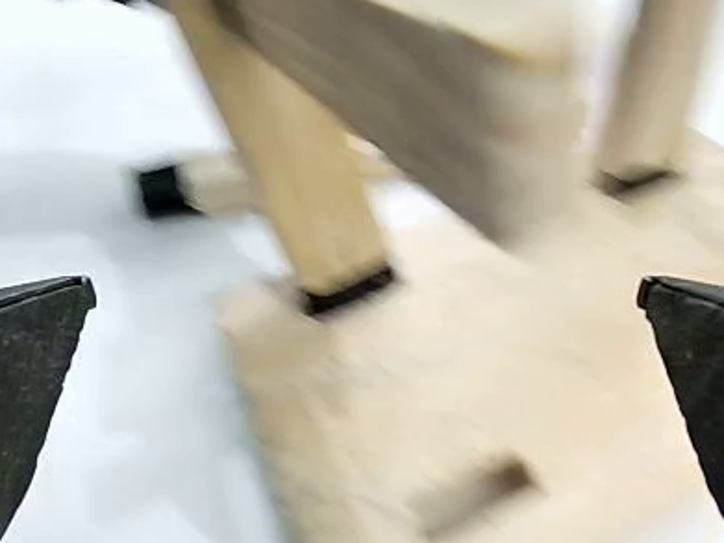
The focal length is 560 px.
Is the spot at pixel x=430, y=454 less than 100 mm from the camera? No.
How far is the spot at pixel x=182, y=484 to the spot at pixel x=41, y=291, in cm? 12.9 cm.
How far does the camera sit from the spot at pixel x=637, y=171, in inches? 9.3 in.
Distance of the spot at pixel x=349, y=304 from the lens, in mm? 219 mm.
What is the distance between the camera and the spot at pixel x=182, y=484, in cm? 19.5 cm.
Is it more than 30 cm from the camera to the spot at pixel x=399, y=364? No.
